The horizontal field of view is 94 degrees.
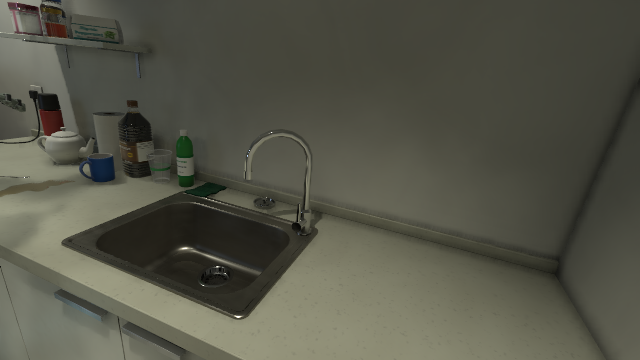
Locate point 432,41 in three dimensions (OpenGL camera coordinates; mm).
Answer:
(307, 378, -812)

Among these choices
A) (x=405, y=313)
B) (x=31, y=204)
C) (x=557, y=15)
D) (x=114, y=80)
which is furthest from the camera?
(x=114, y=80)

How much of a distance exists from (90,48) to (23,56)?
50.1cm

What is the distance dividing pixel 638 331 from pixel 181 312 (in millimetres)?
845

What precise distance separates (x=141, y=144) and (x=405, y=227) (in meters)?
1.046

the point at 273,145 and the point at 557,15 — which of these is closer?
the point at 557,15

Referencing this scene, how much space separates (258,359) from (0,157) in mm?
1521

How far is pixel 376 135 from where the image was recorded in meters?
0.939

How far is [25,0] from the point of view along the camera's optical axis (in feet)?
4.412

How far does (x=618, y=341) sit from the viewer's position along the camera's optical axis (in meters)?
0.569

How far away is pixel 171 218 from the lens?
103.3 cm

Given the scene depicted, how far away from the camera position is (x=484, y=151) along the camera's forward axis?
0.841 meters

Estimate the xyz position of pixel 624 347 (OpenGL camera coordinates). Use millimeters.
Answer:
(566, -311, -552)

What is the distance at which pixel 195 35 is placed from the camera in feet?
3.529

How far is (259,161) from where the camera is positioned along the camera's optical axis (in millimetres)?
1129

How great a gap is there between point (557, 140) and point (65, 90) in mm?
1969

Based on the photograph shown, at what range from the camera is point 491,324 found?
2.117 feet

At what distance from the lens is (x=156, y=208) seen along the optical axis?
3.215 feet

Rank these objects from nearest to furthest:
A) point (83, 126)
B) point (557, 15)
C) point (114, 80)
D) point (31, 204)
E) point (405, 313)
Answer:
1. point (405, 313)
2. point (557, 15)
3. point (31, 204)
4. point (114, 80)
5. point (83, 126)

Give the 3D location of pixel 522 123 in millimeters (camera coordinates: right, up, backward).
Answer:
(538, 150, -790)

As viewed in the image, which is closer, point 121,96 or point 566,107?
point 566,107

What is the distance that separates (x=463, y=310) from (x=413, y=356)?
202 millimetres

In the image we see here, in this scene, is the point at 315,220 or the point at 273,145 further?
the point at 273,145
